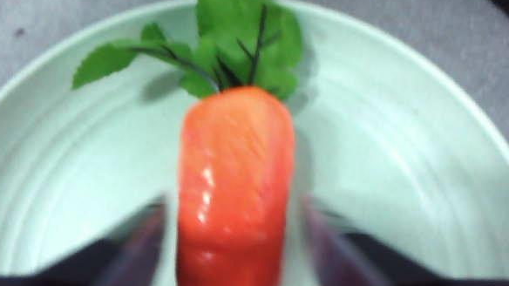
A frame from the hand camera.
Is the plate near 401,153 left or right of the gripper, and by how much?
I'd say 6.5 cm right.
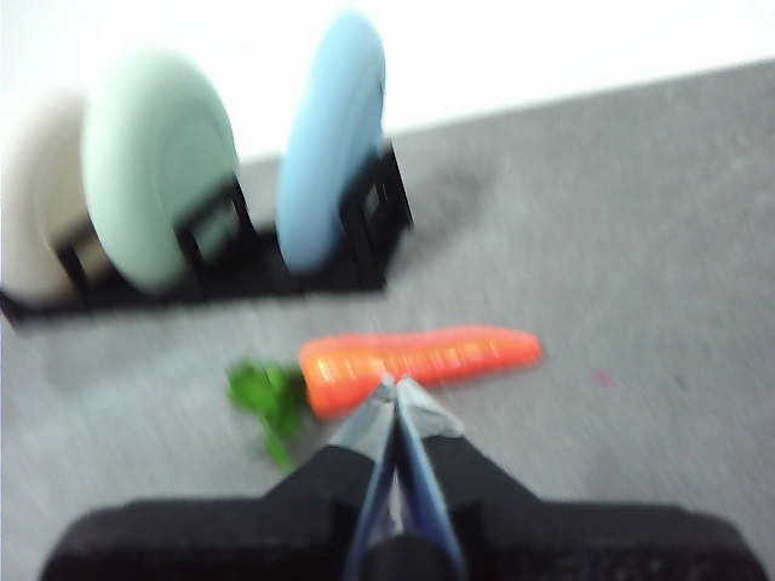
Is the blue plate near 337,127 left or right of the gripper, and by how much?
I'd say 3.8 cm left.
